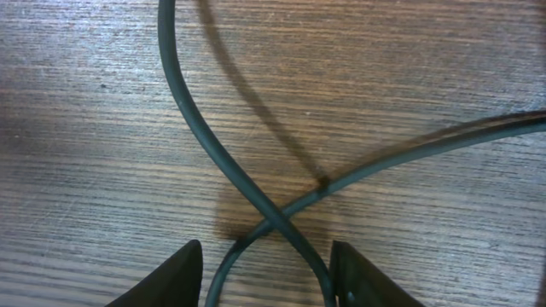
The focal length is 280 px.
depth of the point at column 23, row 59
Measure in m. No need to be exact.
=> 0.10 metres or so.
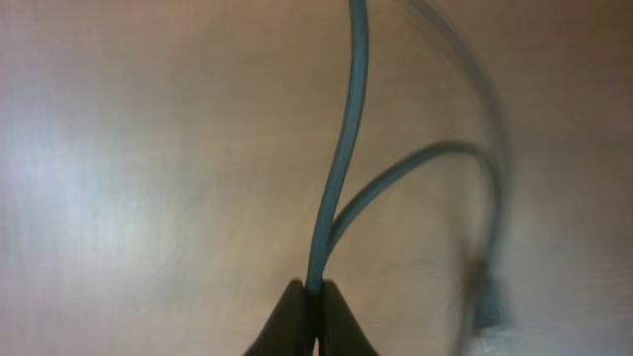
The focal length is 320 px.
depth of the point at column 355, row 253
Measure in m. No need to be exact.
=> 0.19 metres or so.
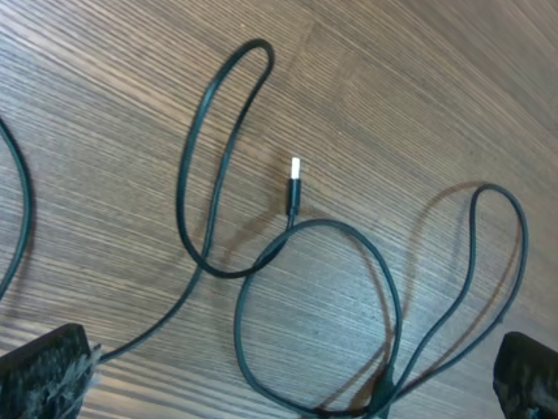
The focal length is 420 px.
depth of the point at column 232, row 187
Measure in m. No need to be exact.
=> 0.25 metres or so.
